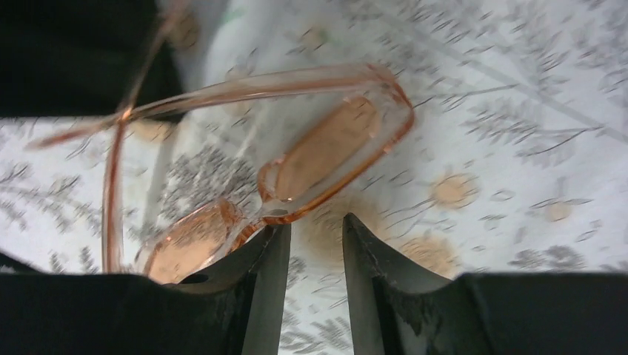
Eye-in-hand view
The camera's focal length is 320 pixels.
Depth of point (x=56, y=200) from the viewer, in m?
approximately 0.16 metres
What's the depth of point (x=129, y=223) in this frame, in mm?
approximately 164 millimetres
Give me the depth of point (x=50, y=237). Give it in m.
approximately 0.17 metres
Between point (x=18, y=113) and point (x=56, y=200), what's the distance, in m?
approximately 0.10 metres
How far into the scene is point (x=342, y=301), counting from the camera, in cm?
approximately 17 centimetres
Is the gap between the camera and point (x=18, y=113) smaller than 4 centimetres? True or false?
false
